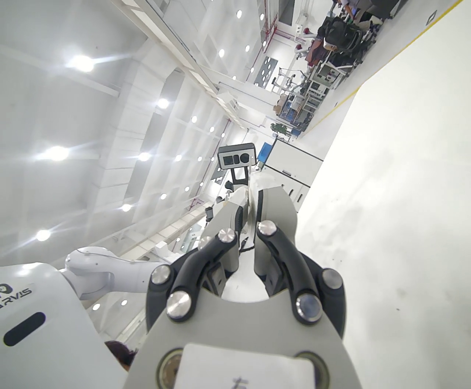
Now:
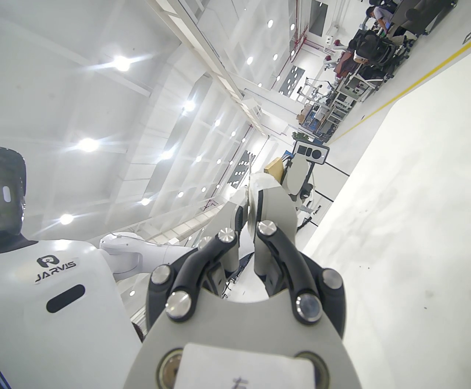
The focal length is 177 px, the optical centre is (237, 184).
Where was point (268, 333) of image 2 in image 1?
on the gripper
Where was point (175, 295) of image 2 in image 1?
on the gripper
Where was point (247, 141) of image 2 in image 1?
[227, 136]
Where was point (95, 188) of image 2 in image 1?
[70, 199]
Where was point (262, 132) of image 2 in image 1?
[241, 125]
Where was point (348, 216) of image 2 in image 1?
[321, 207]
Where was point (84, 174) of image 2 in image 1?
[55, 185]
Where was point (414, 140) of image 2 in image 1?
[380, 123]
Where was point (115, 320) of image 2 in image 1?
[85, 345]
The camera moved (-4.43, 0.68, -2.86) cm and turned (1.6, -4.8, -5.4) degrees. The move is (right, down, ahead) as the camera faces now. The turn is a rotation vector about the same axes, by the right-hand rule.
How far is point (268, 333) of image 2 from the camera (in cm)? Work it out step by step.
Same point in image 1: it moves with the camera, so can't triangulate
Depth by eye ≈ 5.1 cm
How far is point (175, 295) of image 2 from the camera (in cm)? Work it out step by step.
Same point in image 1: it moves with the camera, so can't triangulate
Depth by eye ≈ 5.9 cm
